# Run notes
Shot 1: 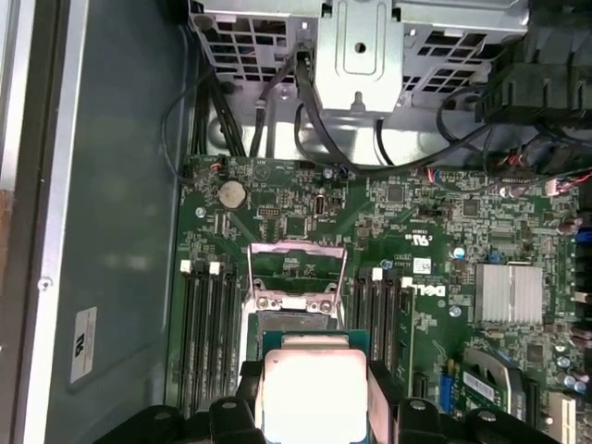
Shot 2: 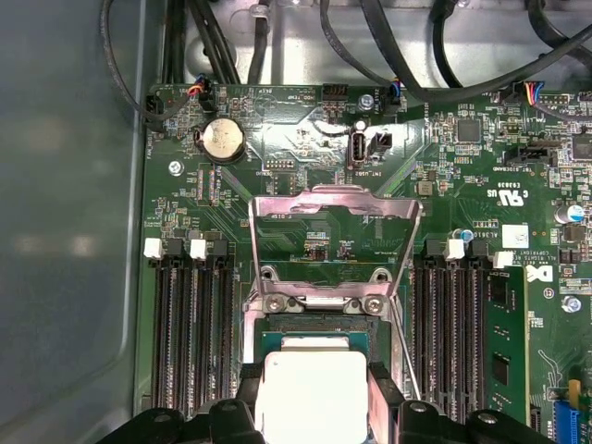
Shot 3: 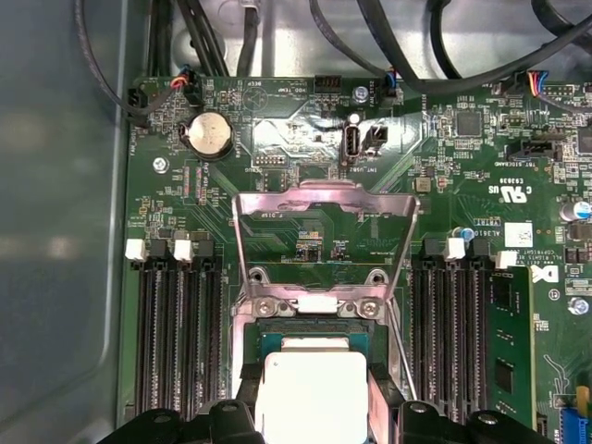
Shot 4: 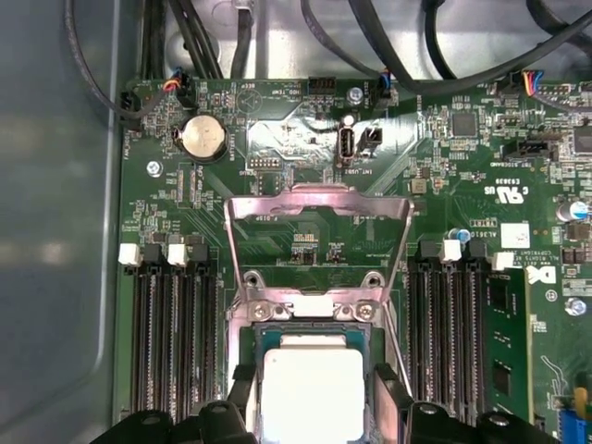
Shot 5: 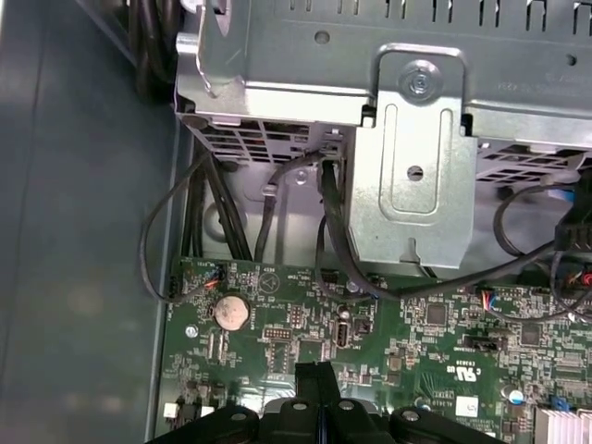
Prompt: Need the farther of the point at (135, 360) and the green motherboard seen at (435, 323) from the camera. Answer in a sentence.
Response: It would be the green motherboard seen at (435, 323).

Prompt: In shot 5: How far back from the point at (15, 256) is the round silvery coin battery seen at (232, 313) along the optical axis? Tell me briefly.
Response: Estimated 11.3 centimeters.

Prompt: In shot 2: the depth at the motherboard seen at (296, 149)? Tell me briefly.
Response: About 18.3 centimeters from the camera.

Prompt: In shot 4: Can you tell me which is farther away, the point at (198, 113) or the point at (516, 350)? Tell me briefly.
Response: Looks like the point at (198, 113).

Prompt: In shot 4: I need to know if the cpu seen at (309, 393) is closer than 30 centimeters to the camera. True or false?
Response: True.

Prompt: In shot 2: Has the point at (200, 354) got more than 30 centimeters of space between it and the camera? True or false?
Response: False.

